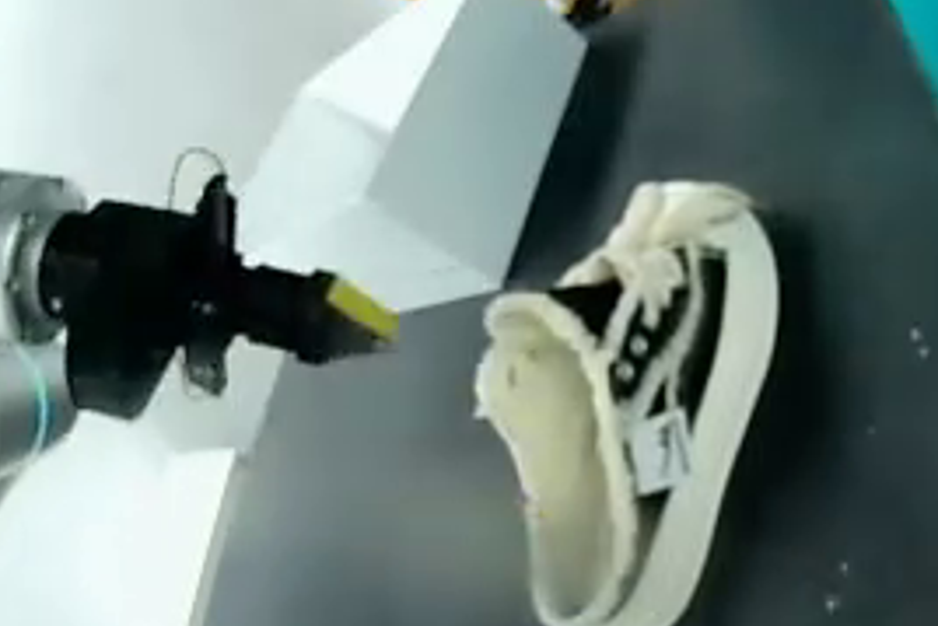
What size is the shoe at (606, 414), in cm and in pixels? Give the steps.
Actual size ≈ 23.6 cm
Edge pixels: (546, 624), (672, 184)
Apparent size = √((672 - 546)² + (624 - 184)²) = 458 px
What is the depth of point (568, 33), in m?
0.646
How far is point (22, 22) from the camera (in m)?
1.175
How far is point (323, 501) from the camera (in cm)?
65.0
